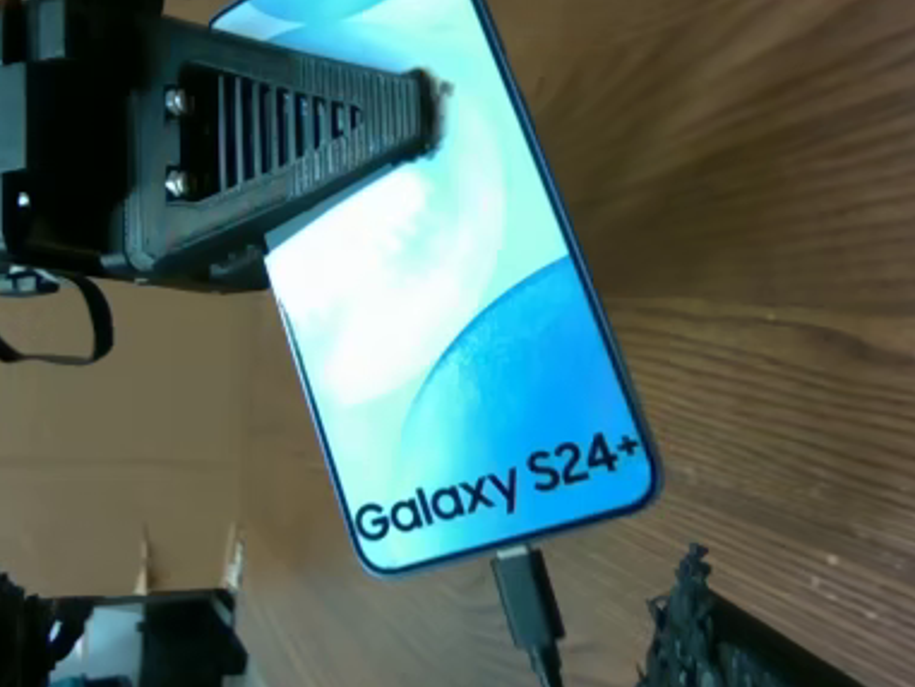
Q: With 20 centimetres more along my pointing direction, would I still be short of the phone at (455, 356)?
A: no
Q: Side offset from my fingertips to the phone at (455, 356)?
A: 2.2 centimetres right
